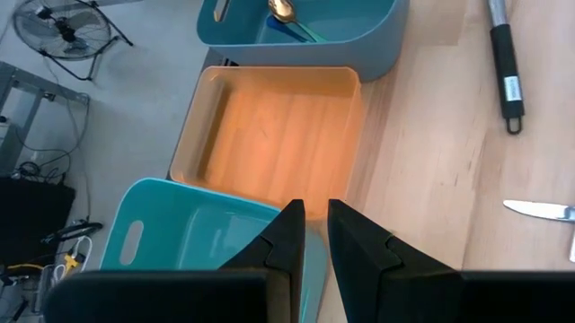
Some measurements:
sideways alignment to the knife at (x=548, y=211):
right by 244 millimetres
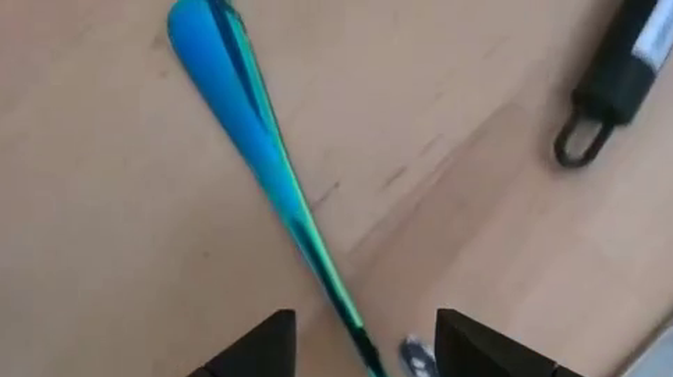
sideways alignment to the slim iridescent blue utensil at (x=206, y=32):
left by 41 millimetres
